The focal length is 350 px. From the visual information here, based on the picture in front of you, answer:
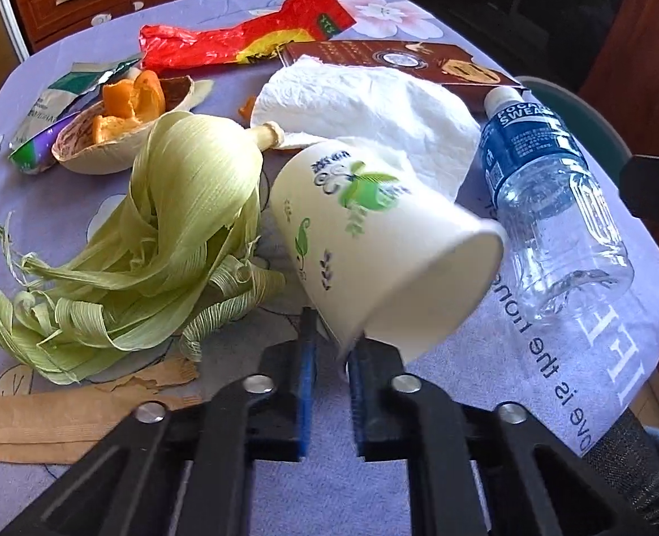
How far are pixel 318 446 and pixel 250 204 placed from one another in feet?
0.35

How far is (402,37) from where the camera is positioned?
30.6 centimetres

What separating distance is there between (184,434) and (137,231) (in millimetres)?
100

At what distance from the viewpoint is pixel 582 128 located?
409 mm

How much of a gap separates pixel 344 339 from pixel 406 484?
0.277ft

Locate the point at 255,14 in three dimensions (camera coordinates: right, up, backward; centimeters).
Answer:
(-8.7, 28.9, -31.7)

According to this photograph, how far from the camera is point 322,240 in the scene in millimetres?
113

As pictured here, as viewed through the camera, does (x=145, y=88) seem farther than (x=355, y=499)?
Yes

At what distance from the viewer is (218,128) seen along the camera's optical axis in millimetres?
129

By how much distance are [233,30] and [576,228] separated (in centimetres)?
32.4

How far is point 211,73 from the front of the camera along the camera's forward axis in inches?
9.90

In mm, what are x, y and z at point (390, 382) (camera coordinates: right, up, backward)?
(15, -29, -83)

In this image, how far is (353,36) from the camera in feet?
0.97

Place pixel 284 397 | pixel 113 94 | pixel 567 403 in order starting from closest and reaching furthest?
pixel 284 397 < pixel 567 403 < pixel 113 94

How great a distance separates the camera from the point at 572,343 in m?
0.16

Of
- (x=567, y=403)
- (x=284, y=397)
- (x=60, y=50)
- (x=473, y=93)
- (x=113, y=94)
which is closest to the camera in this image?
(x=284, y=397)

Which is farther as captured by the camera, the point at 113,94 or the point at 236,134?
the point at 113,94

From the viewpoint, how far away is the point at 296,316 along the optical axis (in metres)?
0.16

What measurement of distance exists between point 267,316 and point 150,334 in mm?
55

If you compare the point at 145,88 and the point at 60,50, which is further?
the point at 60,50

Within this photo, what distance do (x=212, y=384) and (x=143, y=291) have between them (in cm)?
5.1

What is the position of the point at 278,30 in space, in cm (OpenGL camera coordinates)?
(-4.9, 22.0, -26.8)

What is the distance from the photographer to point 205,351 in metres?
0.15
